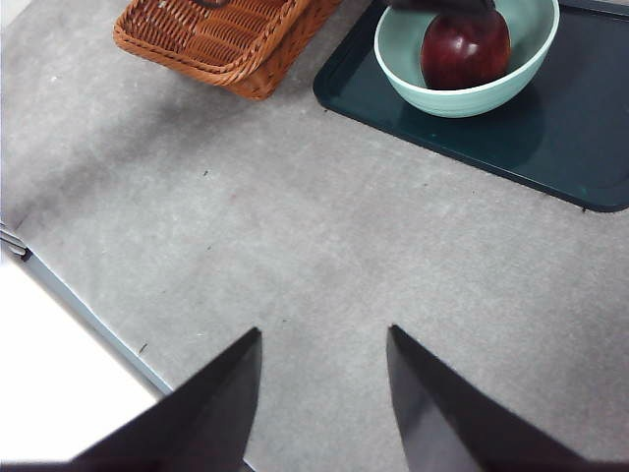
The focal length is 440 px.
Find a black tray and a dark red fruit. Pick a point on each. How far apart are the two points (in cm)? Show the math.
Black tray: pixel (555, 140), depth: about 30.8 cm
Dark red fruit: pixel (466, 48), depth: about 29.6 cm
Difference across the image: about 8.8 cm
Depth difference = 30.8 - 29.6 = 1.2 cm
Total distance = sqrt(difference across the image^2 + depth difference^2) = sqrt(8.8^2 + 1.2^2) = 8.9 cm
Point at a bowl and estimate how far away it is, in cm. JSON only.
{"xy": [532, 20], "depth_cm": 31.3}
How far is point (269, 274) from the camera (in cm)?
33.7
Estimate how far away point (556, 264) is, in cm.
27.7
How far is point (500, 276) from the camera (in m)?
0.284
